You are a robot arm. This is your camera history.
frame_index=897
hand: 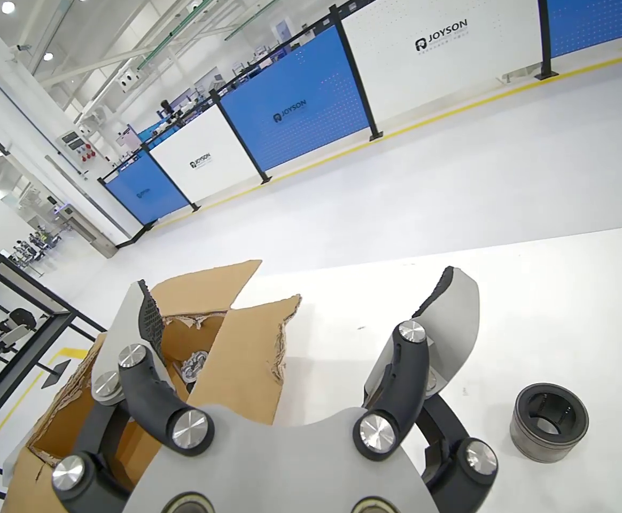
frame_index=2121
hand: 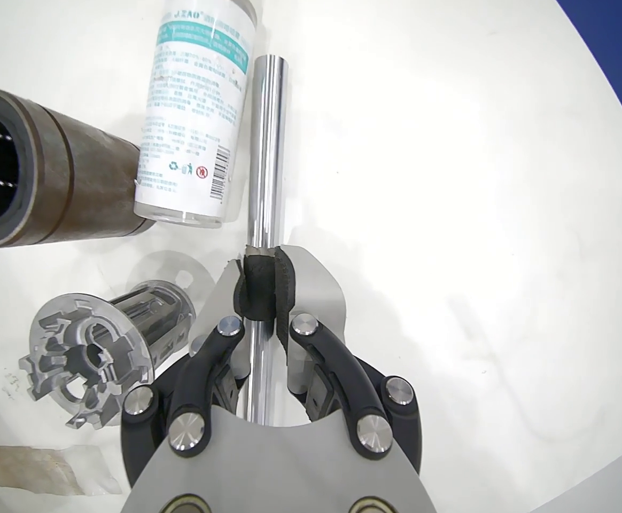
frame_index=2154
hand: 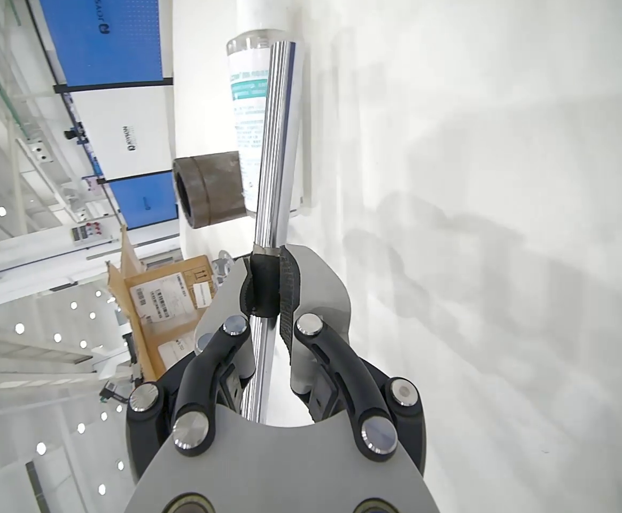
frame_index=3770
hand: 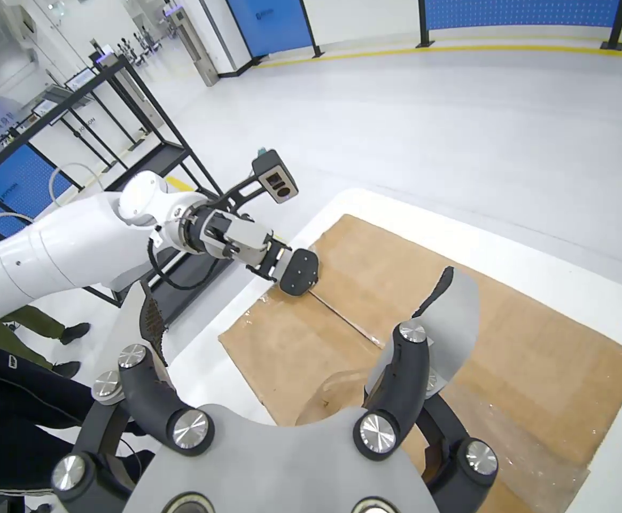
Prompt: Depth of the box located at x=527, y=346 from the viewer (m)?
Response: approx. 0.21 metres

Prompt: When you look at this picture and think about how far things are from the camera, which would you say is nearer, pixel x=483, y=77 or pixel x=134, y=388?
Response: pixel x=134, y=388

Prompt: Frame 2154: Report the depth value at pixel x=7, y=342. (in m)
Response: approx. 3.25 metres

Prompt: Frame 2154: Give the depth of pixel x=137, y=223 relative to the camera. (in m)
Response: approx. 4.33 metres

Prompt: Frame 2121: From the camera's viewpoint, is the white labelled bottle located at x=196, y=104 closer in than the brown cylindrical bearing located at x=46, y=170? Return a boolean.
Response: false

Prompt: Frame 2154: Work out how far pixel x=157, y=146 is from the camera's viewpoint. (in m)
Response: approx. 3.23 metres

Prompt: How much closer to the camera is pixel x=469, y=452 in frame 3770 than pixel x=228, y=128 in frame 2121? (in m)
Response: 0.05 metres

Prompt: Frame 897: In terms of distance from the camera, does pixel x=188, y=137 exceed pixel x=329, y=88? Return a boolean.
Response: true

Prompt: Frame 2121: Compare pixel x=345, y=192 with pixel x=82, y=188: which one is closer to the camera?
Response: pixel x=82, y=188

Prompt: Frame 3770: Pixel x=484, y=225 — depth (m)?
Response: approx. 1.20 metres

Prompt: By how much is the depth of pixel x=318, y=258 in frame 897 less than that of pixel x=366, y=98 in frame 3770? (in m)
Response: 0.53 metres

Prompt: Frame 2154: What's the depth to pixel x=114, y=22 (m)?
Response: approx. 1.93 metres

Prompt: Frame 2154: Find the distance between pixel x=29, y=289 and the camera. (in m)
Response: approx. 3.36 metres

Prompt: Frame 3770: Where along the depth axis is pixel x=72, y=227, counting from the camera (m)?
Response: approx. 0.29 metres

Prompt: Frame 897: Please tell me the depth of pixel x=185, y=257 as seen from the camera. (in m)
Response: approx. 2.73 metres

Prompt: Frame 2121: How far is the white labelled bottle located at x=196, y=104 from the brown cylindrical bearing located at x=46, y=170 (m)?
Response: approx. 0.06 metres

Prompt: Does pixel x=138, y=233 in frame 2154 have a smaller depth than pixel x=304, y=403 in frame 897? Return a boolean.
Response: false

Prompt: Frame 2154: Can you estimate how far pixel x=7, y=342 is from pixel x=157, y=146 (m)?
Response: approx. 3.68 metres

